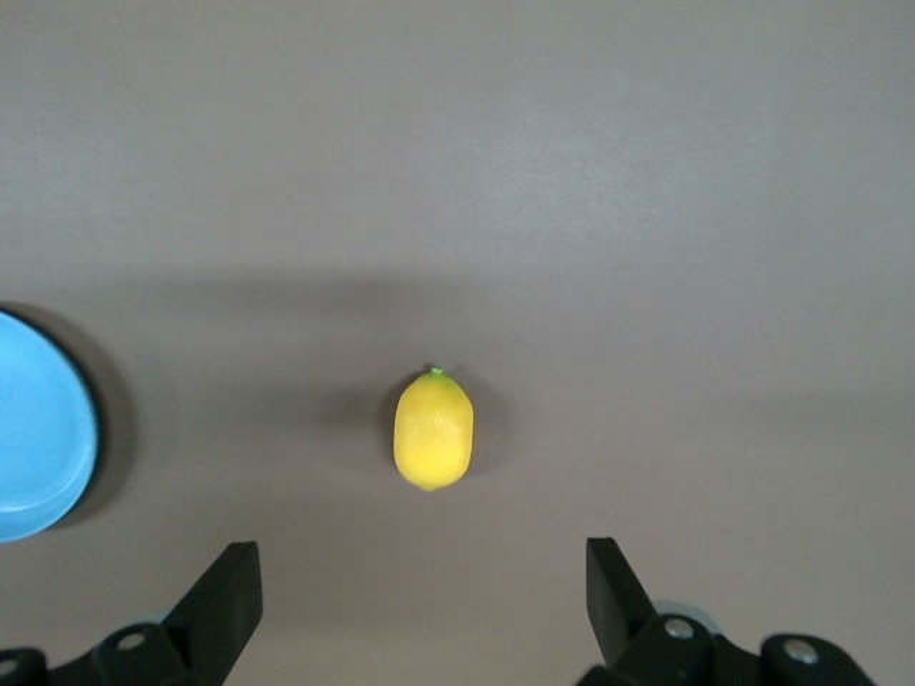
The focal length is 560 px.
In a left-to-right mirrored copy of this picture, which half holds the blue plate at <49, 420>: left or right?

Right

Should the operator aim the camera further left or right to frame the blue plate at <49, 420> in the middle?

Left

